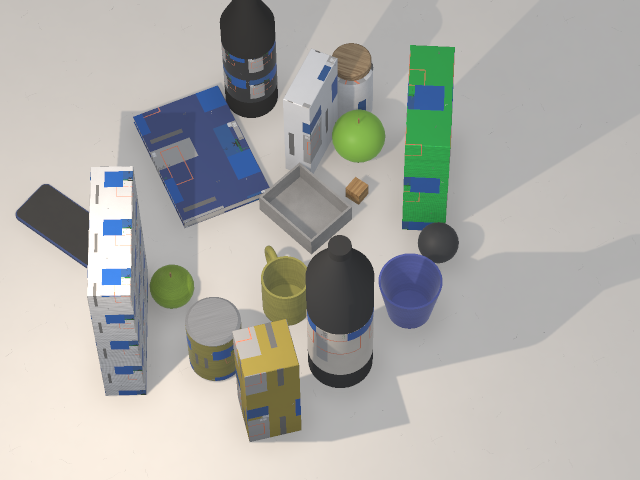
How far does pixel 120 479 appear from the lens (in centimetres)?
329.3

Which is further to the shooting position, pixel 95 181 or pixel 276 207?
pixel 276 207

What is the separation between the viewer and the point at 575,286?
11.259 ft

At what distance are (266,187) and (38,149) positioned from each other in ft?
1.10

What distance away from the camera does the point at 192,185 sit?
3.50 meters

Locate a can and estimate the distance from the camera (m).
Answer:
(212, 337), 3.273 m

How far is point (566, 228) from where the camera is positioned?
3478 millimetres

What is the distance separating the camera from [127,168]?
10.507ft

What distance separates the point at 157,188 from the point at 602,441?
0.72m

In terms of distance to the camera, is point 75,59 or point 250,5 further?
point 75,59

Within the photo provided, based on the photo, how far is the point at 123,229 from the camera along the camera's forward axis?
3.16m

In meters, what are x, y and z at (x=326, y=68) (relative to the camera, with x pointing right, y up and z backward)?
(0.009, 0.234, -3.398)

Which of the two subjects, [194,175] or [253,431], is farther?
[194,175]

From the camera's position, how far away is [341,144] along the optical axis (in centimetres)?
349.1

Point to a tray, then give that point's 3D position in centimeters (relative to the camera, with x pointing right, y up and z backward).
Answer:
(305,208), at (-2.0, 4.4, -349.5)

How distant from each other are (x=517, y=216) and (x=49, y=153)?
0.67 meters

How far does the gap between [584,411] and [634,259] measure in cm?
24.7

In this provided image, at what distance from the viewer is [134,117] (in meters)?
3.56

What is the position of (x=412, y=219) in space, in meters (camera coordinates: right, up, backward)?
(0.128, 0.028, -3.453)
